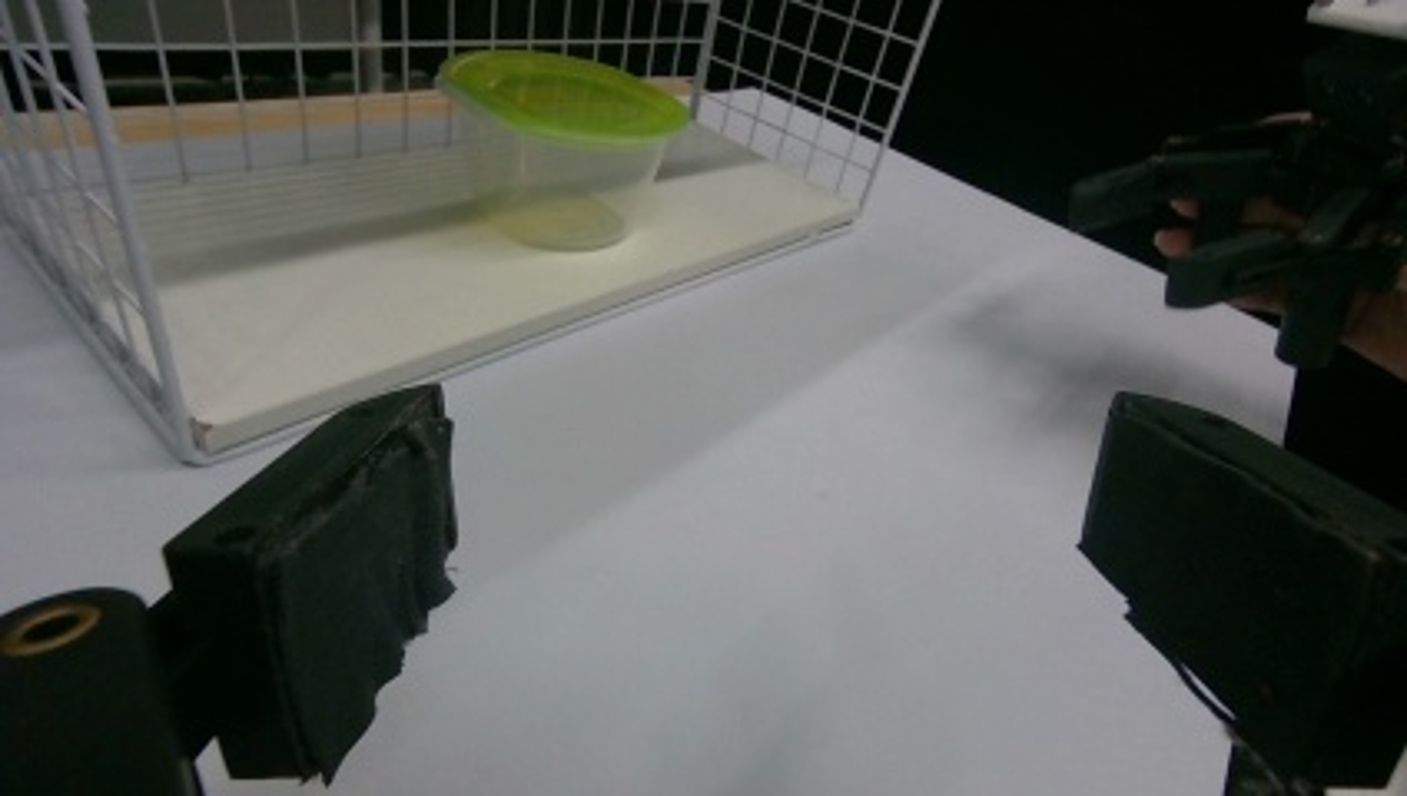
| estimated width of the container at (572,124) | 0.091 m |
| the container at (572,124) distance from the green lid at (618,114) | 0.039 m |
